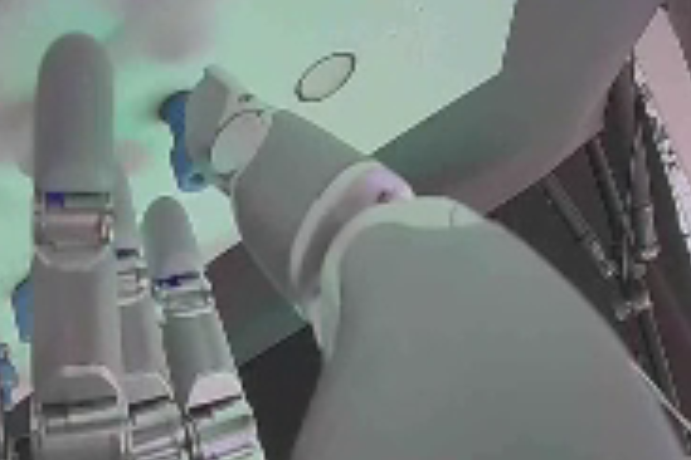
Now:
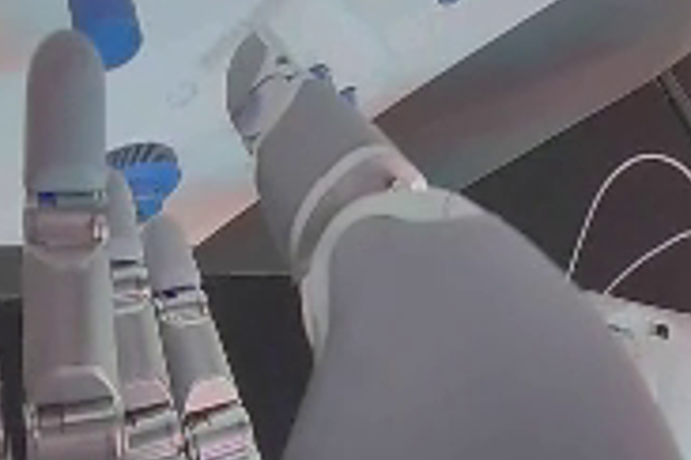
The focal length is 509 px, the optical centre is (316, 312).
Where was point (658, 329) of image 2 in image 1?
out of view
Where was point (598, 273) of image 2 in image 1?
hidden
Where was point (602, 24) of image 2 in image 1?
[470, 145]
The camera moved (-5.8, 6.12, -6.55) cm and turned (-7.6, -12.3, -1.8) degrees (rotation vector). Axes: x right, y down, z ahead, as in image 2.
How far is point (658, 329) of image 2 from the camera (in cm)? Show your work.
Same point in image 1: out of view, so can't triangulate
Estimated depth ~ 35.7 cm
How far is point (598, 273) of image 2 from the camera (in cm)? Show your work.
Same point in image 1: hidden, so can't triangulate
Estimated depth ~ 67.1 cm
